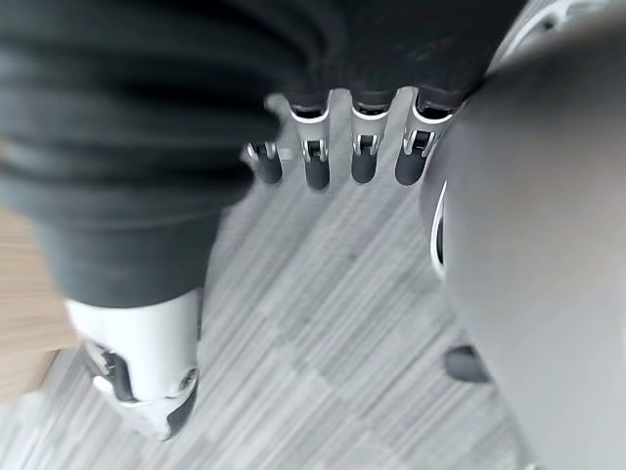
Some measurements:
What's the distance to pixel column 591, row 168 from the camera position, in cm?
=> approximately 6.3 cm
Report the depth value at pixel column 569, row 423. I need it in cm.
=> approximately 7.0 cm
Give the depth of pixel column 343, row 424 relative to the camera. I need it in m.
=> approximately 0.644 m
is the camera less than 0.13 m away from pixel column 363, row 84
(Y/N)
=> Y
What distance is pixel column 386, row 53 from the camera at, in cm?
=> approximately 7.0 cm
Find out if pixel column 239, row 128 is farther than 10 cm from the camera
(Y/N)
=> N
